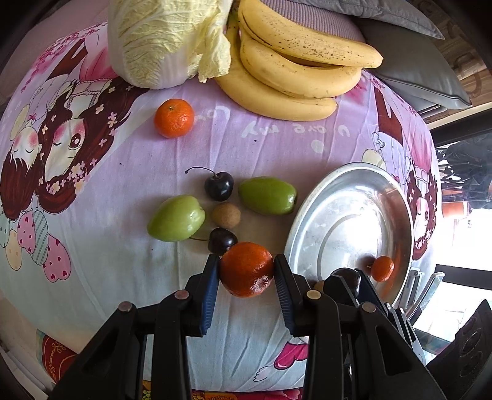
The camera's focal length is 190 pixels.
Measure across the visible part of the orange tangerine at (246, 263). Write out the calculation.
Real span: about 3.6 cm
Endpoints: (245, 297), (247, 241)
Span in the image = sqrt((247 - 245)^2 + (297 - 241)^2) = 56 px
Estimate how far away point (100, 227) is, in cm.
15.9
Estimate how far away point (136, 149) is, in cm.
16.9
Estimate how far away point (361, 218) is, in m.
0.222
